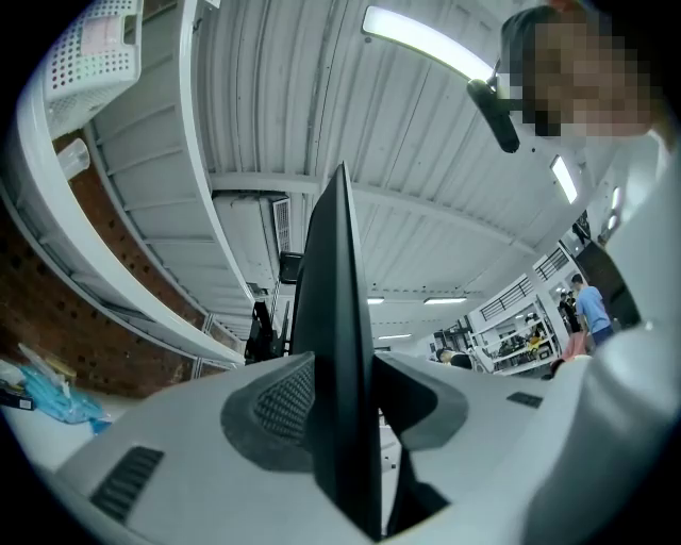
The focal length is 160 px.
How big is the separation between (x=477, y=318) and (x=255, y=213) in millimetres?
8115

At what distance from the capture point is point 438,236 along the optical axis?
2.05 metres

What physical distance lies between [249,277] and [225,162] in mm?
1422

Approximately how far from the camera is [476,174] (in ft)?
4.24

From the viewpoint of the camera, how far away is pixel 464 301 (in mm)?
3834

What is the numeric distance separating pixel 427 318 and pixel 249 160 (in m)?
5.64

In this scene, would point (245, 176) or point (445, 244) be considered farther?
point (445, 244)

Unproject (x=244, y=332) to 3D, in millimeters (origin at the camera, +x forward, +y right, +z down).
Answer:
(1800, -1231, 755)

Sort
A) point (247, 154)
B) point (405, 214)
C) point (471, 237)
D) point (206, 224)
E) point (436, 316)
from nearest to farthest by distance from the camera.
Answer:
point (206, 224), point (247, 154), point (405, 214), point (471, 237), point (436, 316)

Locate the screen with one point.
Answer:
(338, 299)

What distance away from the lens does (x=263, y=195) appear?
4.255 feet

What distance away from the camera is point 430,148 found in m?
1.16

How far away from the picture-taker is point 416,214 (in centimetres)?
176.1

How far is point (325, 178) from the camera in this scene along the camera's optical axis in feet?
3.89

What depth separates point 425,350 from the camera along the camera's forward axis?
225.84 inches

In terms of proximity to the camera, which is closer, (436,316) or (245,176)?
(245,176)

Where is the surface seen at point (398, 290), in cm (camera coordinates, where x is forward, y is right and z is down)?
(313.1, 117.1, 33.5)

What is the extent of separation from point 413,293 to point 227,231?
3.35 m
